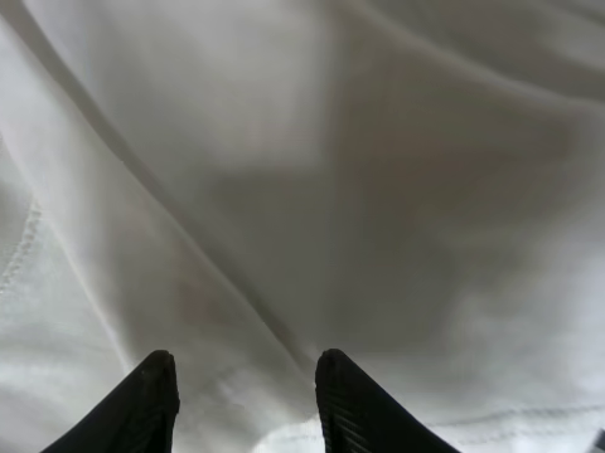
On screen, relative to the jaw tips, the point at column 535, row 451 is lower.
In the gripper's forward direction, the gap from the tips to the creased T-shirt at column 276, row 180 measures 1 in.
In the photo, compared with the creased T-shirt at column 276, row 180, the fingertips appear lower.
